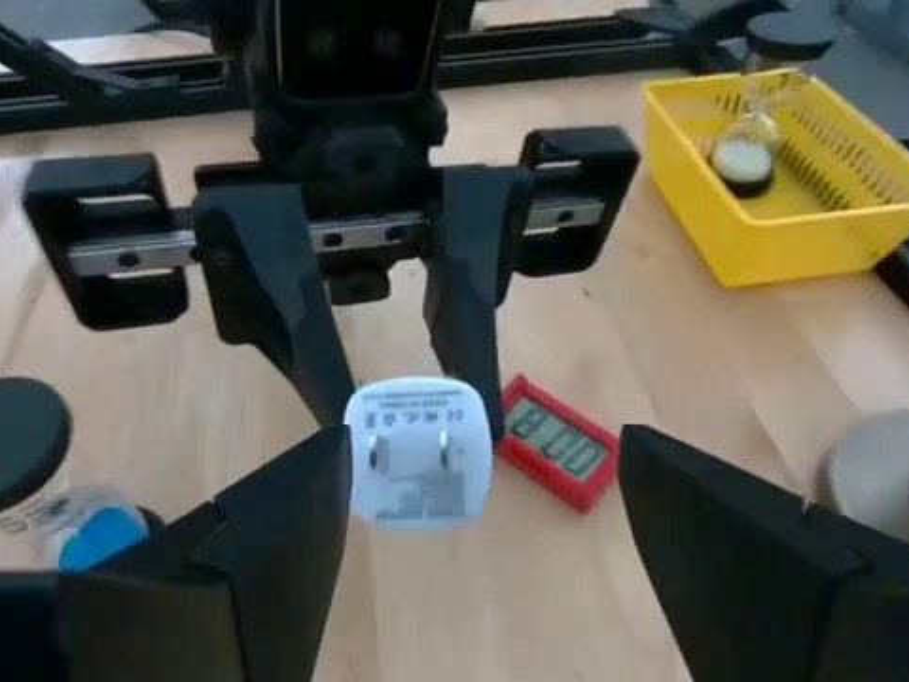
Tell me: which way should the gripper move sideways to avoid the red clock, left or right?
left

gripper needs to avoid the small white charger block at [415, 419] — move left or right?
right

